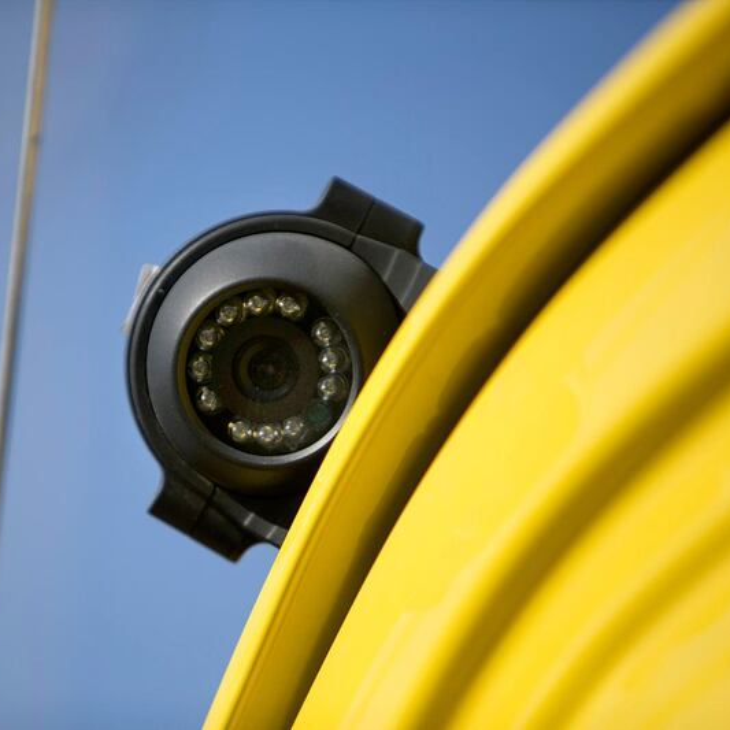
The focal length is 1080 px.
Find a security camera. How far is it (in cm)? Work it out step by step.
Location: (265, 356)
Endpoints: (169, 523), (358, 189)
Apparent size = sqrt((358 - 169)^2 + (523 - 189)^2) = 384 px
True size ≈ 9.0 cm
Distance = focal length * true size / apparent size = 1080 * 9.0 / 384 = 25.3 cm
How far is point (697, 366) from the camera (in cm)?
15.9
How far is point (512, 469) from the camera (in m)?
0.17
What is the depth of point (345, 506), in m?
0.18
